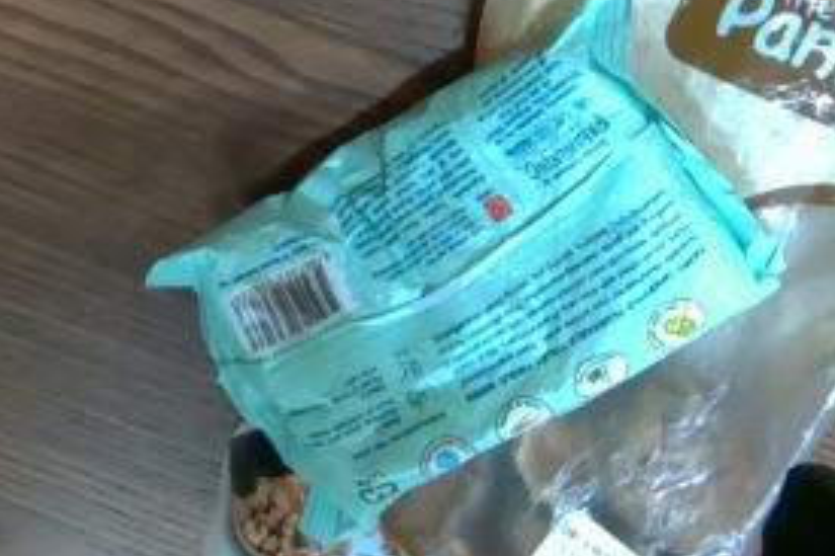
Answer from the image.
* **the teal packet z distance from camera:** 21.4 cm
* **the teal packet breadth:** 7.3 cm
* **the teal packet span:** 11.3 cm
